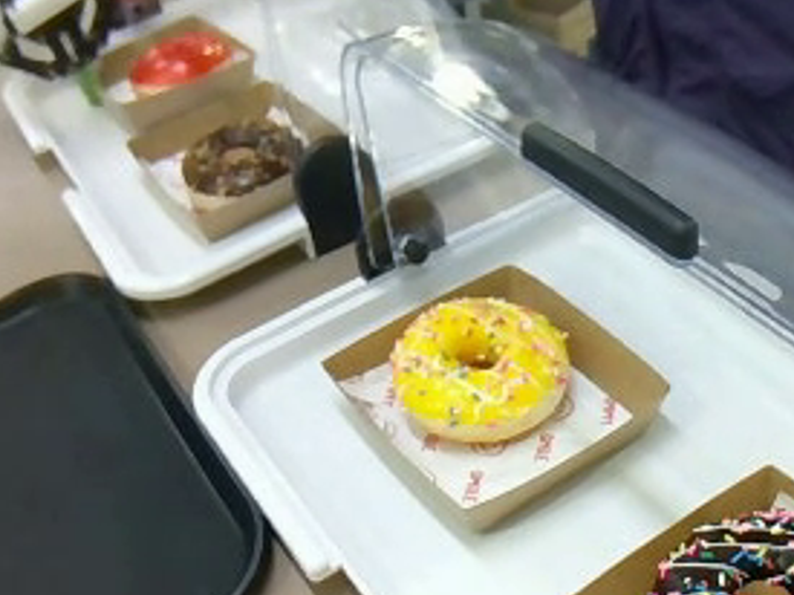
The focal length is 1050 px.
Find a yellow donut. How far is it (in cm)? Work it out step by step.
Pixel: (477, 368)
Opposite edges: (394, 369), (567, 369)
Size in the image = 567 - 394 = 173 px
Real size: about 8.6 cm
Distance from the camera = focal length * real size / size in the image = 1050 * 8.6 / 173 = 52.2 cm
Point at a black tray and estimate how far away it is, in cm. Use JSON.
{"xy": [21, 521], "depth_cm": 52.3}
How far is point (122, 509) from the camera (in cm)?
52.3
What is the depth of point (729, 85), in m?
0.670
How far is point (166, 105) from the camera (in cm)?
76.4
